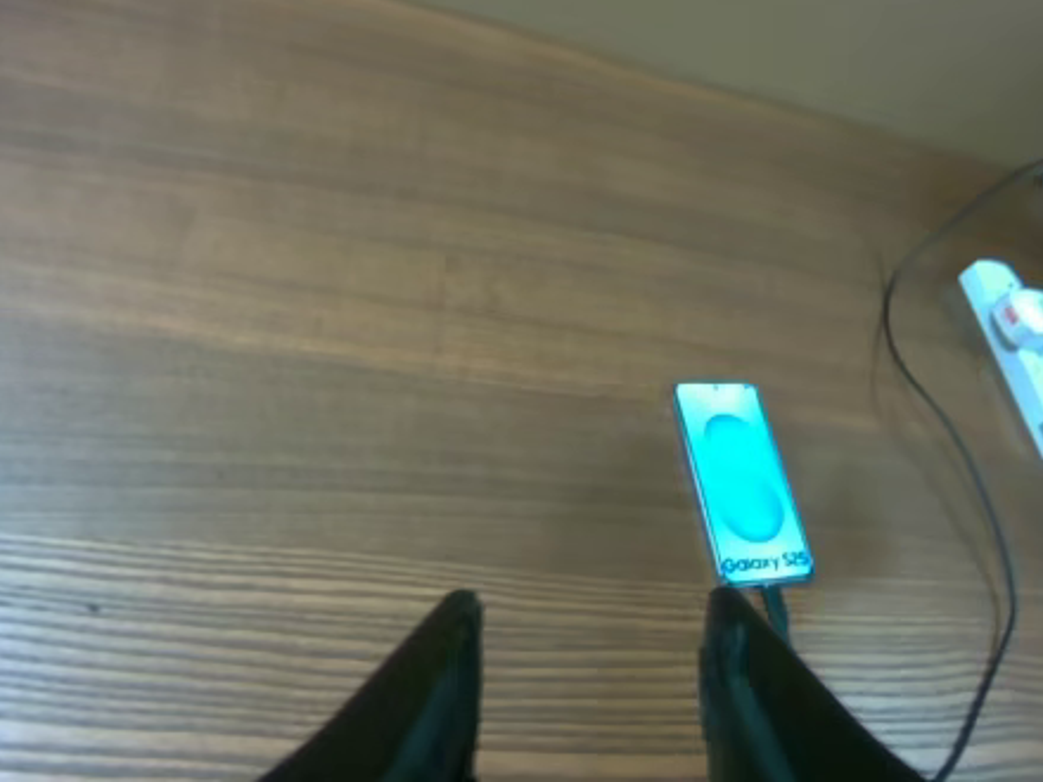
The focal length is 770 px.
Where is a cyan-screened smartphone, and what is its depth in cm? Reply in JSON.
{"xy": [752, 522], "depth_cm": 50.3}
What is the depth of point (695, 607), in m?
0.464
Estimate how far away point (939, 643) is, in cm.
51.5
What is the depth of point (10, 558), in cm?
35.4
